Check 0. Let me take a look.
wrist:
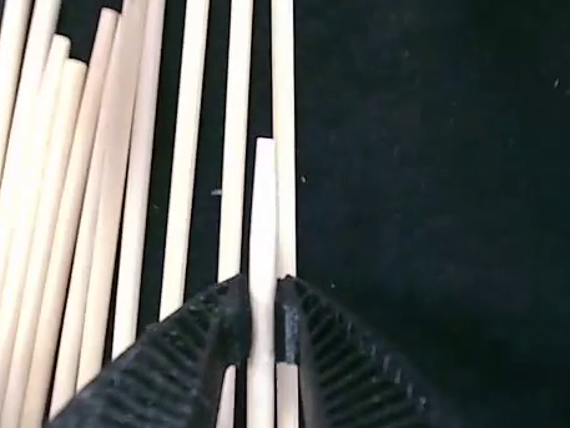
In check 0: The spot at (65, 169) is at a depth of 0.15 meters.
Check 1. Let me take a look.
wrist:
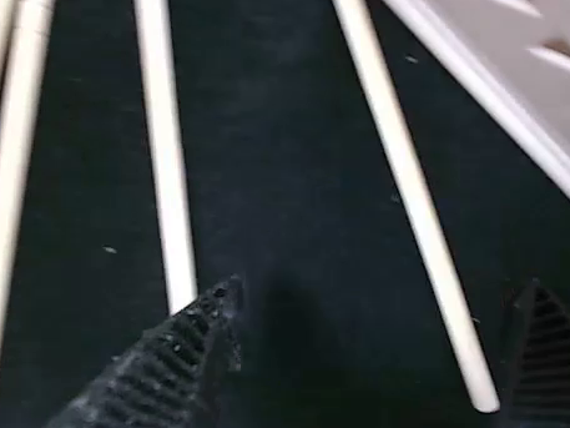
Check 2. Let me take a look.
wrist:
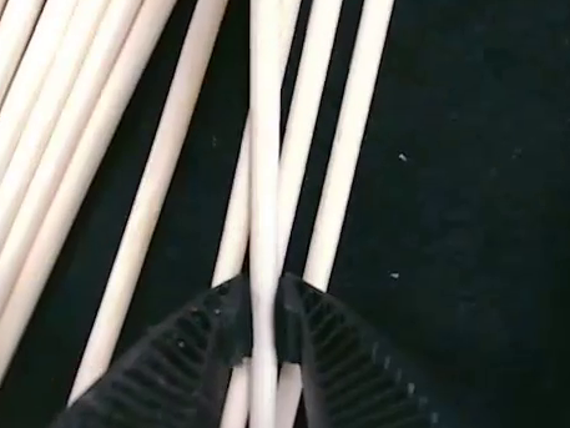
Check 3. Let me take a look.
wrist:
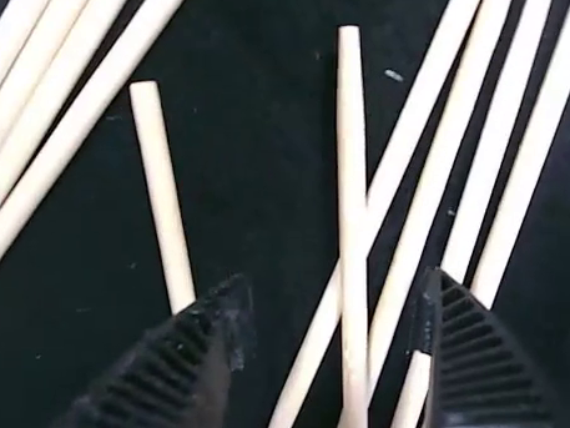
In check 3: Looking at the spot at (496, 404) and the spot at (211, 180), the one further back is the spot at (211, 180).
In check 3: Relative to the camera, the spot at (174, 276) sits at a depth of 0.13 meters.
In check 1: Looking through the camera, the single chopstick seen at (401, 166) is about 0.14 meters away.
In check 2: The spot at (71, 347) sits 0.13 meters from the camera.
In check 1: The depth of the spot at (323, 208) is 0.14 meters.
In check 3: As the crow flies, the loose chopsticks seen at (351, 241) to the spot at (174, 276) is 0.04 meters.
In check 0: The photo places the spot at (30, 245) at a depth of 0.16 meters.
